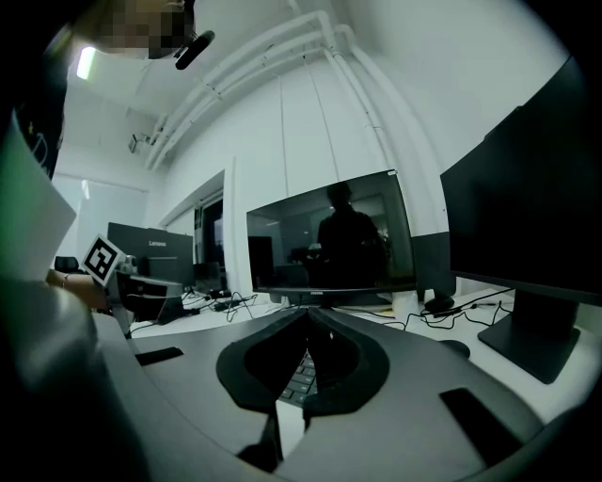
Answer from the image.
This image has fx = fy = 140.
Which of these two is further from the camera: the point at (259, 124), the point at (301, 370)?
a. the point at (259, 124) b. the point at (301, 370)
a

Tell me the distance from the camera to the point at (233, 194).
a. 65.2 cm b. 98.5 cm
b

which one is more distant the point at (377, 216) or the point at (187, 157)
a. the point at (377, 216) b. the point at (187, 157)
b

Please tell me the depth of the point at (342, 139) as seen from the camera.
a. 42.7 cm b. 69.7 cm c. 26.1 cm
b

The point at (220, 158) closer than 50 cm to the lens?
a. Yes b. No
b

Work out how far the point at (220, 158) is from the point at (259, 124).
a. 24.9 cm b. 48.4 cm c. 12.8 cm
b

